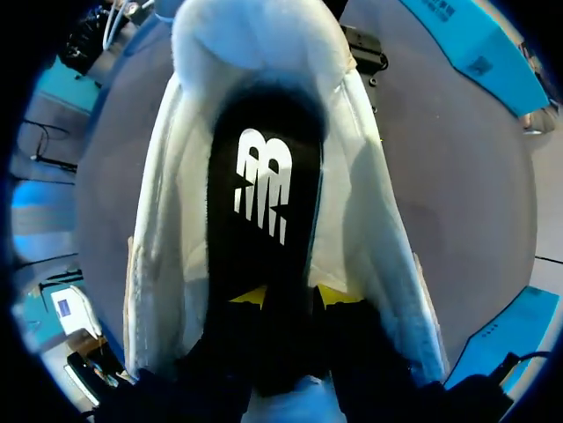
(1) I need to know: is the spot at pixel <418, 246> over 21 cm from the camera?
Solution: No.
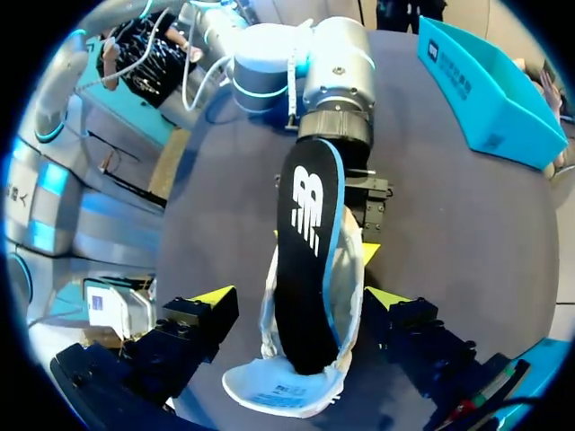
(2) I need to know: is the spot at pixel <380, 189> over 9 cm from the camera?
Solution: Yes.
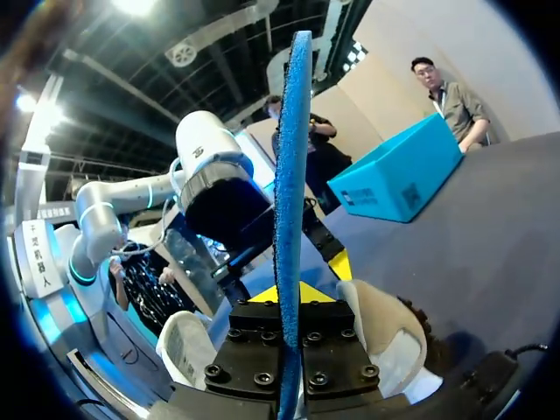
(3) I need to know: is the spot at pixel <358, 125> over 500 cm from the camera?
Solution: No.
